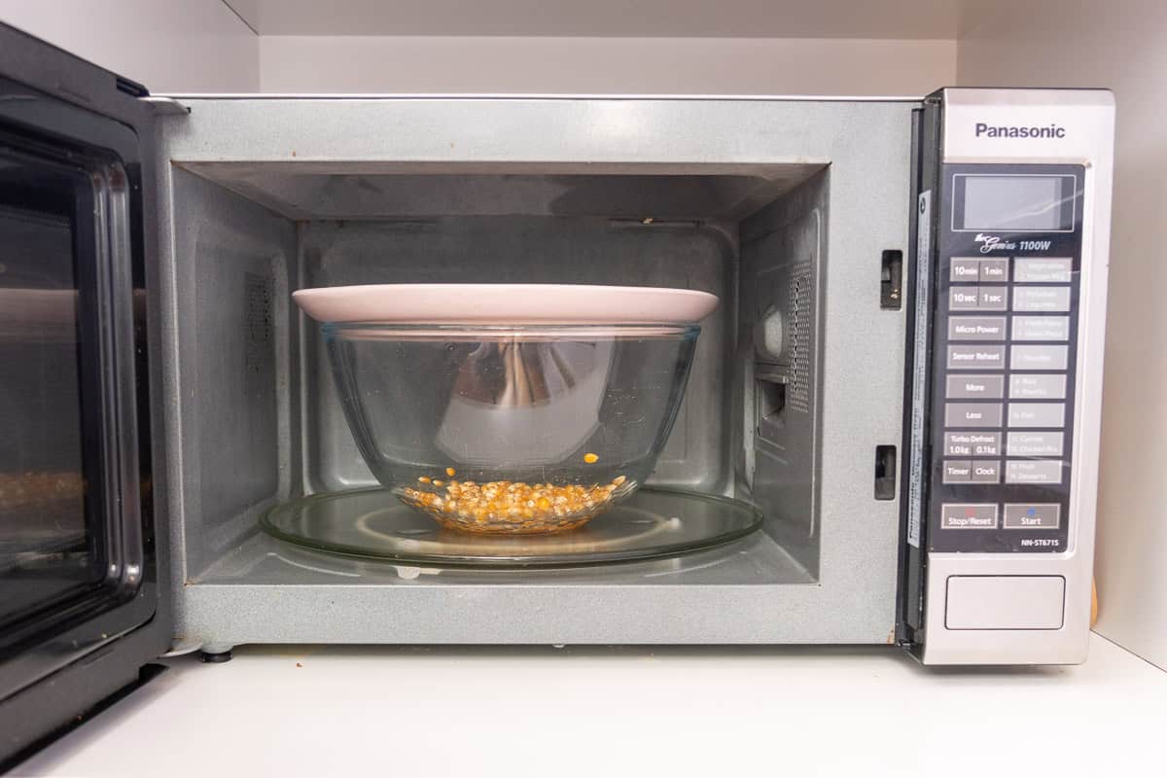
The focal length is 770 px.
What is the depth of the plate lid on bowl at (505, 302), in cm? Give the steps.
Edges: (299, 305), (718, 305)
True size ≈ 29.7 cm
Apparent size = 718 - 299 = 419 px
Depth = focal length × true size / apparent size = 770 × 29.7 / 419 = 54.6 cm
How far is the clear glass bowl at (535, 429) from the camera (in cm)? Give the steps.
Edges: (329, 356), (695, 356)
True size ≈ 30.1 cm
Apparent size = 695 - 329 = 366 px
Depth = focal length × true size / apparent size = 770 × 30.1 / 366 = 63.3 cm
